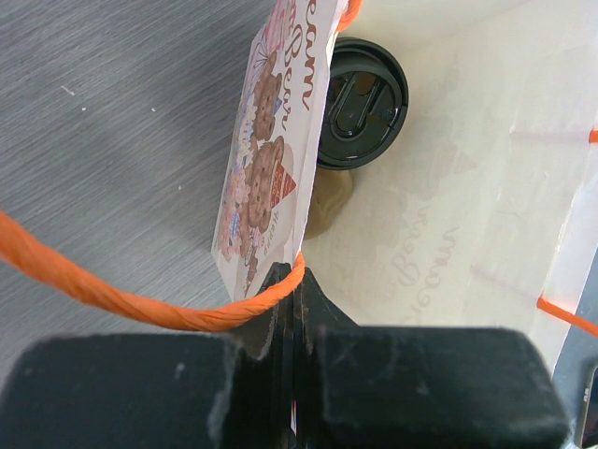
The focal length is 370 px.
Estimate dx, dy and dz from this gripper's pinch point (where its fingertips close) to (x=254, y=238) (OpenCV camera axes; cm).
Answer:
(-1.9, -1.2, 3.3)

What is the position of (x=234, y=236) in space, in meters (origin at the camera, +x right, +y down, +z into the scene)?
(-0.043, 0.006, 0.238)

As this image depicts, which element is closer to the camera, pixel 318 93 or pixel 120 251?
pixel 318 93

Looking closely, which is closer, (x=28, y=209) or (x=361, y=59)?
(x=361, y=59)

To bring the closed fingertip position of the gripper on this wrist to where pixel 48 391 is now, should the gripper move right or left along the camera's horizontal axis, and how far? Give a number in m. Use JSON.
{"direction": "left", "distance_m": 0.018}

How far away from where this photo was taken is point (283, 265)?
0.451 feet

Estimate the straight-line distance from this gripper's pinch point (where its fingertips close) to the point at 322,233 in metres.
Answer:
0.22

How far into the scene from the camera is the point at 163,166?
341mm

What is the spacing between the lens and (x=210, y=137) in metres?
0.35

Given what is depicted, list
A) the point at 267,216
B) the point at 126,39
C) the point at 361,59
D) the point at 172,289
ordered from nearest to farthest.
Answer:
the point at 267,216 < the point at 361,59 < the point at 126,39 < the point at 172,289

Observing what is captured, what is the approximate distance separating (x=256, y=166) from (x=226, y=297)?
21.9 cm

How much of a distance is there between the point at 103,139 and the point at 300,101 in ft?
0.82

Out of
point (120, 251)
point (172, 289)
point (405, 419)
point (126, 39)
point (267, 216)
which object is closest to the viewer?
point (405, 419)

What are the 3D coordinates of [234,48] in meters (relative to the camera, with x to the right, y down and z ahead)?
(-0.061, -0.166, 0.341)

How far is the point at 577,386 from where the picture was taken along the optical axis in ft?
1.98

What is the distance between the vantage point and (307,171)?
0.13 m

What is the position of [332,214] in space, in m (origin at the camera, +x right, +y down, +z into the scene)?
(0.031, -0.011, 0.357)

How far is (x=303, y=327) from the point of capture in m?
0.08

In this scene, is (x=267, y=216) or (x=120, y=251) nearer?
(x=267, y=216)

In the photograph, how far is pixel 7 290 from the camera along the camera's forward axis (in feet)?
1.04

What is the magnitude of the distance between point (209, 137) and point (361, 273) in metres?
0.19

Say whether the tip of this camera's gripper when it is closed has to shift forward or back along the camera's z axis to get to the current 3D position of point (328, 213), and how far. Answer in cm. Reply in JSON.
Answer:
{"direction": "forward", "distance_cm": 20.8}

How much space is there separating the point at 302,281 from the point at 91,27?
1.024ft

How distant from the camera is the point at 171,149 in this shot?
1.115 ft

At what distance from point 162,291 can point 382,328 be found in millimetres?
362

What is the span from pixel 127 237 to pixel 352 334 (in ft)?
1.15

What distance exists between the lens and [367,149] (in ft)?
0.85
